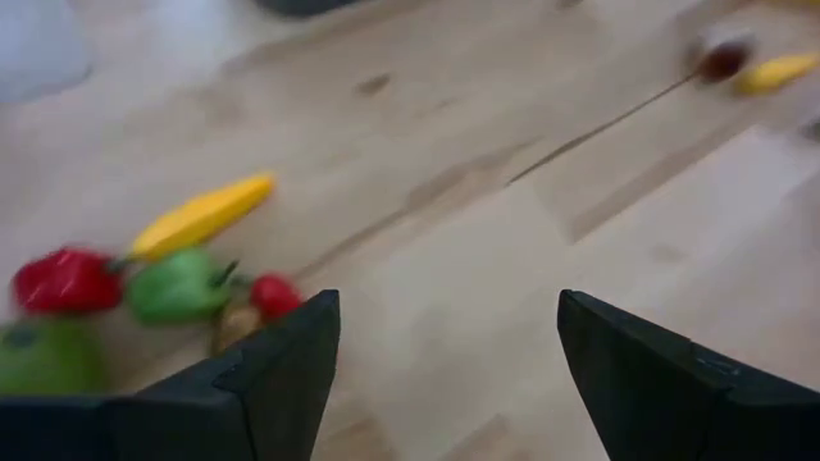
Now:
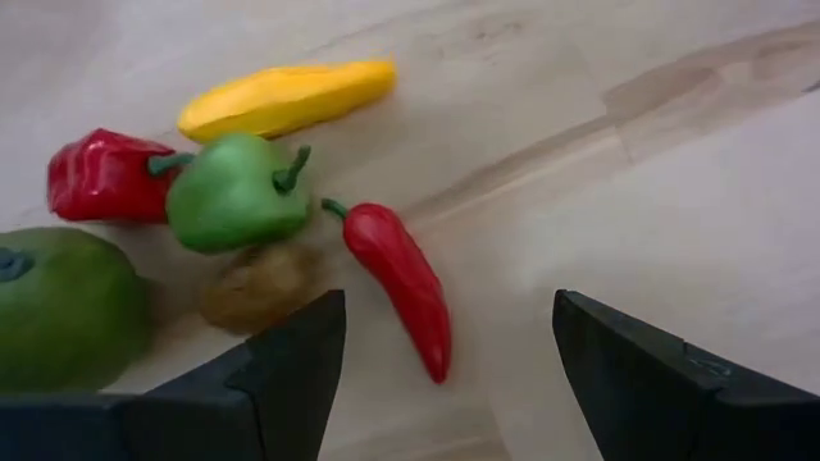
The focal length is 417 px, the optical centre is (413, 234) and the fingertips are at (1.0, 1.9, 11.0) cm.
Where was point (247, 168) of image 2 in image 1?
[193, 272]
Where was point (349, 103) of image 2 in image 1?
[245, 208]
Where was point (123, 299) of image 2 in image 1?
[90, 361]
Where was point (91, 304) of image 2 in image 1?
[74, 363]
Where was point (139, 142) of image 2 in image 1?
[96, 253]
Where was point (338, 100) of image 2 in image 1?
[238, 208]
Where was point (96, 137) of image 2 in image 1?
[63, 254]
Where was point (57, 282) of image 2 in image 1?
[53, 349]
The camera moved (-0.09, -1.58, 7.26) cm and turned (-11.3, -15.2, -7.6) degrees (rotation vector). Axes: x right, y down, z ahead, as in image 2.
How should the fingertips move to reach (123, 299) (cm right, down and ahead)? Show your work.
Match in image 1: (90, 361)
Lens distortion: small
Without the rotation = (90, 361) rotated by (11.3, 15.2, 7.6) degrees = (239, 234)
Shift in x = 239 − 123 = 116 px
Pixels from centre = 239 − 413 = -174 px
Depth = (focal length × move right − pixels from centre × move ahead) ÷ shift = (417 × (-0.09) − (-174) × 7.26) ÷ 116 = (-37.53 − (-1263.24)) ÷ 116 = 1225.71 ÷ 116 = 10.6 cm
Right of the camera = (x − centre x) × depth ÷ focal length = (123 − 413) × 10.6 ÷ 417 = -7.4 cm
Down from the camera = (y − centre y) × depth ÷ focal length = (299 − 234) × 10.6 ÷ 417 = 1.7 cm
Offset = (right, down, depth) − fingertips = (-7.4, 1.7, 10.6) − (1.0, 1.9, 11.0) = (-8.4, -0.2, -0.4) cm
Would closing now pinch that exact spot? no
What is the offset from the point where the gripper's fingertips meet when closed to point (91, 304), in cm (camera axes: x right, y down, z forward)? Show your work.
Match in image 1: (74, 363)
Lens distortion: small
Without the rotation = (74, 363) rotated by (11.3, 15.2, 7.6) degrees = (228, 233)
Shift in x = 228 − 91 = 137 px
Pixels from centre = 228 − 413 = -185 px
Depth = (focal length × move right − pixels from centre × move ahead) ÷ shift = (417 × (-0.09) − (-185) × 7.26) ÷ 137 = (-37.53 − (-1343.1)) ÷ 137 = 1305.57 ÷ 137 = 9.5 cm
Right of the camera = (x − centre x) × depth ÷ focal length = (91 − 413) × 9.5 ÷ 417 = -7.3 cm
Down from the camera = (y − centre y) × depth ÷ focal length = (304 − 234) × 9.5 ÷ 417 = 1.6 cm
Offset = (right, down, depth) − fingertips = (-7.3, 1.6, 9.5) − (1.0, 1.9, 11.0) = (-8.3, -0.3, -1.5) cm
Would closing now pinch that exact spot? no
